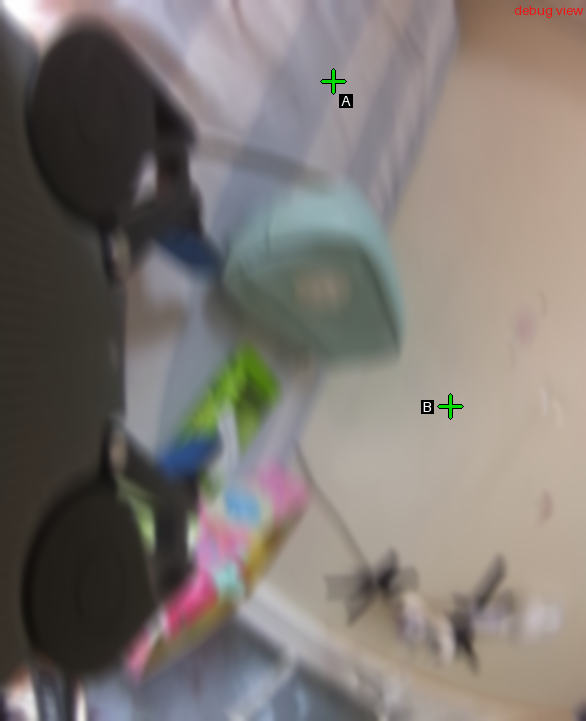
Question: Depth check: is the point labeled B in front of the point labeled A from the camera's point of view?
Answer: No

